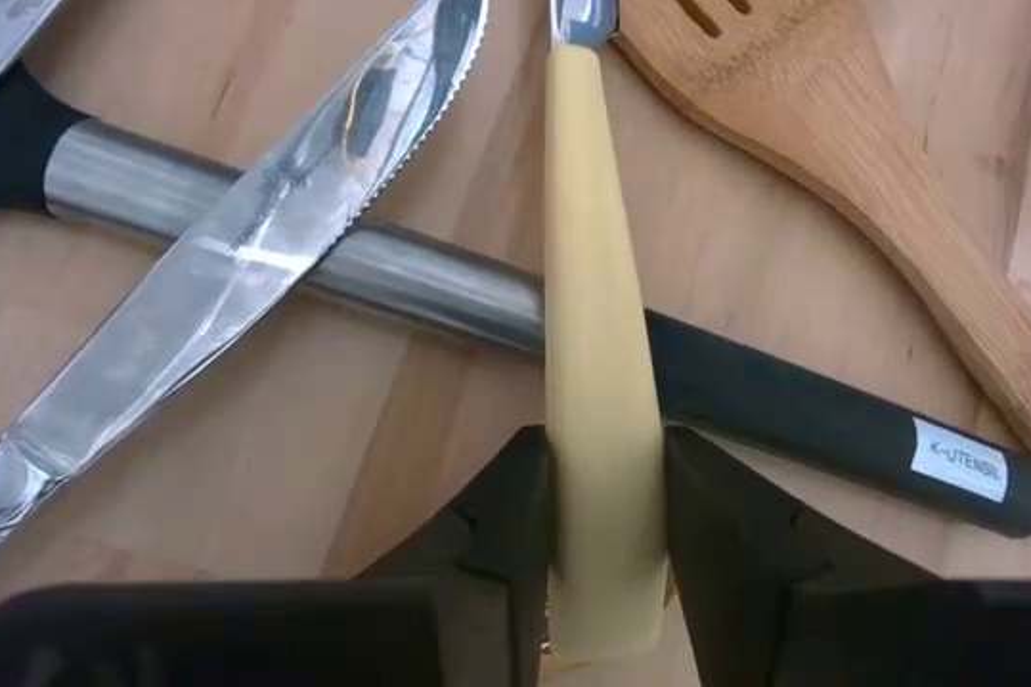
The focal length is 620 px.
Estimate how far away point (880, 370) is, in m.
0.151
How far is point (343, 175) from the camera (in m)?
0.107
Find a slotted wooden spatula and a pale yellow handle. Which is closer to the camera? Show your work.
Slotted wooden spatula: at (766, 64), depth ≈ 14.5 cm
Pale yellow handle: at (605, 425), depth ≈ 9.9 cm
Comparison: 9.9 < 14.5
Closer: pale yellow handle
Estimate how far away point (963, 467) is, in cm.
13.5
